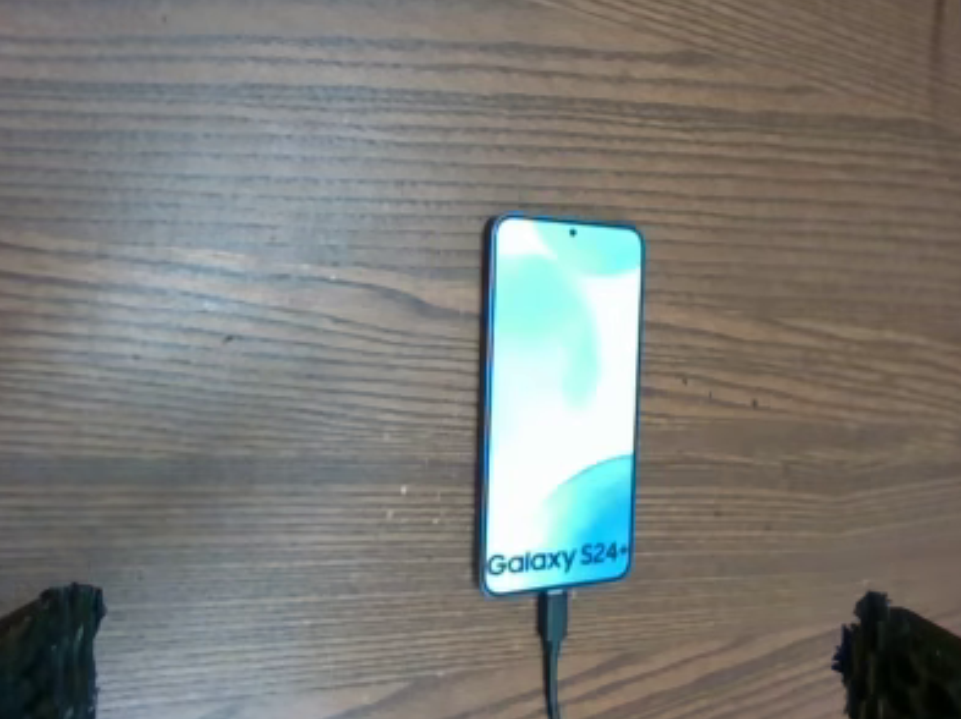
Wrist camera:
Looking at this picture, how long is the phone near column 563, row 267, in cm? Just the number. 15.6
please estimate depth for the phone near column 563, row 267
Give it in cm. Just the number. 33.6
